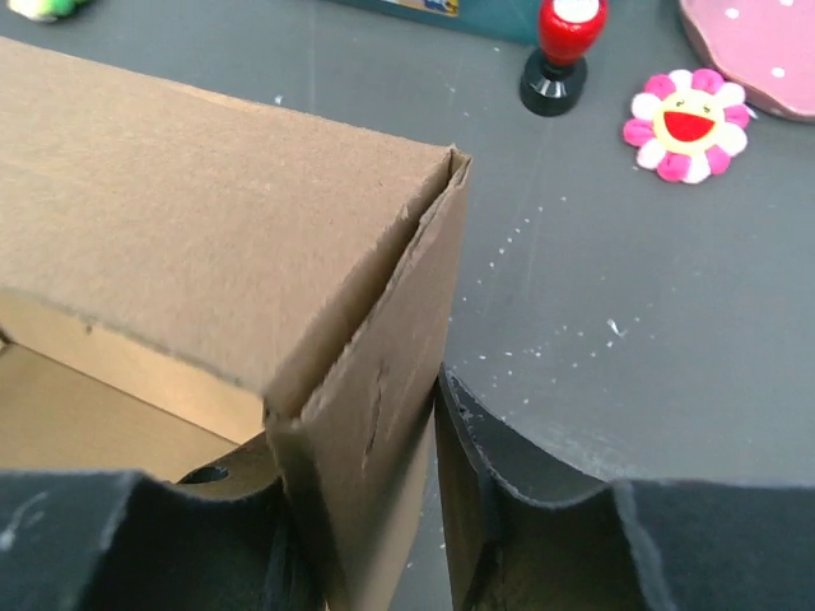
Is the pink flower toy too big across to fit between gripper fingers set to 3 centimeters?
yep
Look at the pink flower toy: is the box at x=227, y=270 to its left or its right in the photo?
left
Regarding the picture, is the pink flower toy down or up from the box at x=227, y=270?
up
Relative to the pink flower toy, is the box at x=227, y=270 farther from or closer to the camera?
closer
